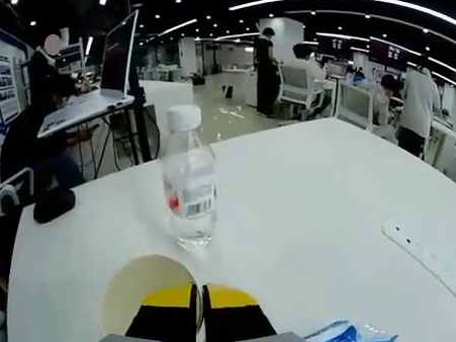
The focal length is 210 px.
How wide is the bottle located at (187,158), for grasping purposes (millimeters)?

approx. 54mm

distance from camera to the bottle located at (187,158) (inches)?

approx. 8.3in

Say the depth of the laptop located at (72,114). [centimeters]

approx. 48.3cm

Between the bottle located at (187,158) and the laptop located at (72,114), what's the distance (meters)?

approx. 0.469m

